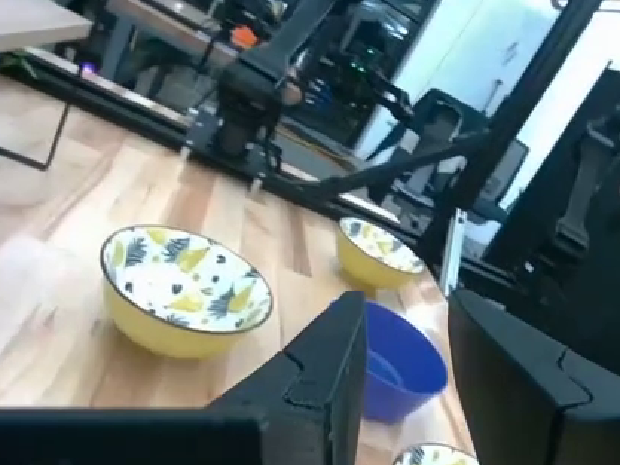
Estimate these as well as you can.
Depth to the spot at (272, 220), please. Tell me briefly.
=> Roughly 67.4 centimeters.
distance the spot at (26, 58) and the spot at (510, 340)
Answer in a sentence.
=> I'd say 77.4 centimeters.
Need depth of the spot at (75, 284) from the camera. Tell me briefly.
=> 38.3 centimeters from the camera.
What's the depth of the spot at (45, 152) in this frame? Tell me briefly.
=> 54.2 centimeters or so.
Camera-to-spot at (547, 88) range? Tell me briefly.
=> About 71.8 centimeters.
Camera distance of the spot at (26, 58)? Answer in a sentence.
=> Its depth is about 68.4 centimeters.
